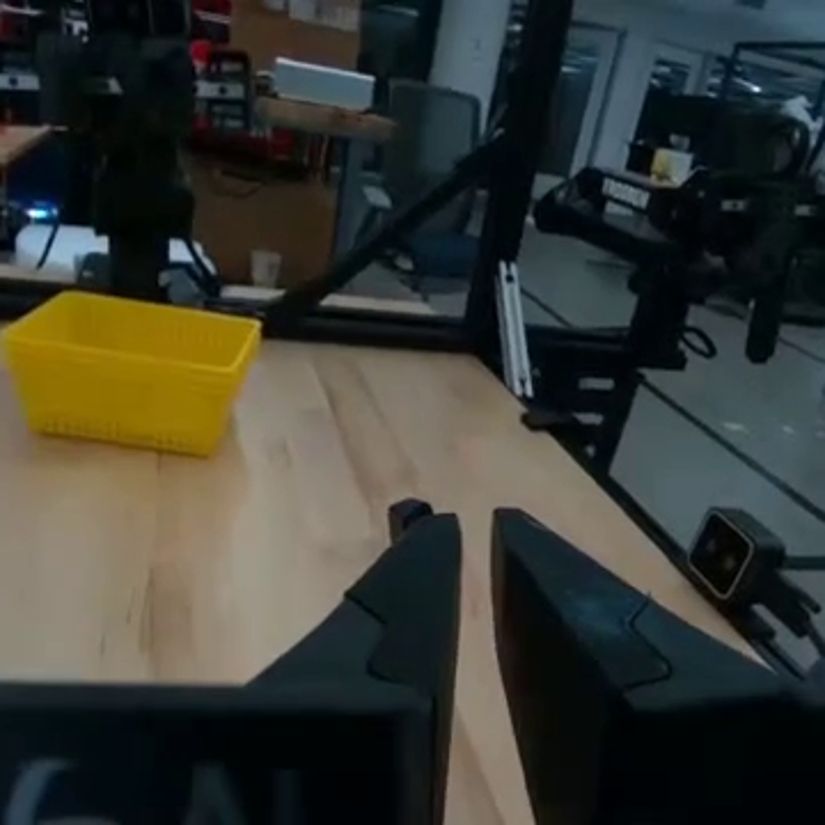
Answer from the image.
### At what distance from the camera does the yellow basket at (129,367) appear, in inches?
18.9 inches

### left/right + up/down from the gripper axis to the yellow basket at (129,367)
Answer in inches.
7.8 inches to the left, 3.0 inches down

